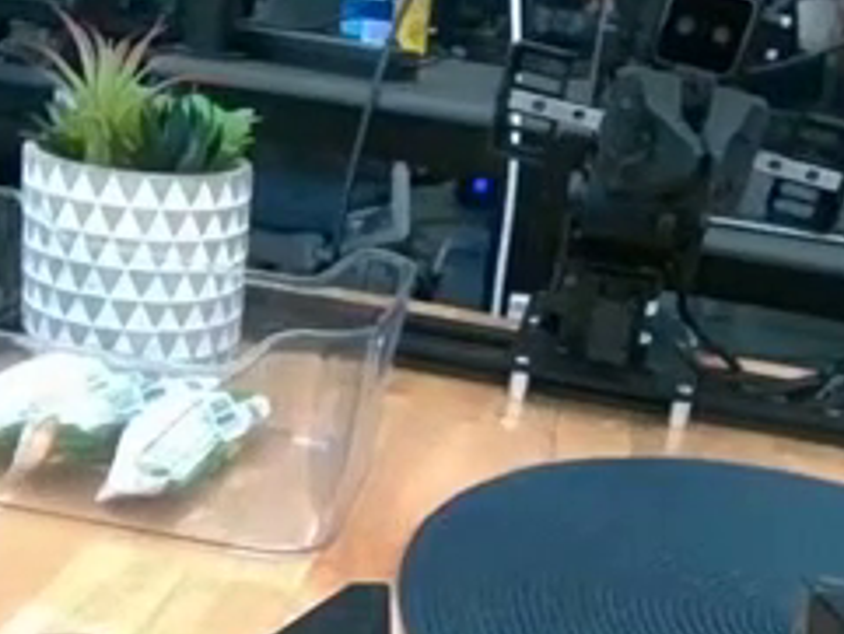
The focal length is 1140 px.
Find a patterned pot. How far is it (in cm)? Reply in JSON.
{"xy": [138, 236], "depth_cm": 64.1}
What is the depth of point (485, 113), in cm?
107.9
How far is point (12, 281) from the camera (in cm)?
68.0
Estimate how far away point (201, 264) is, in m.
0.668
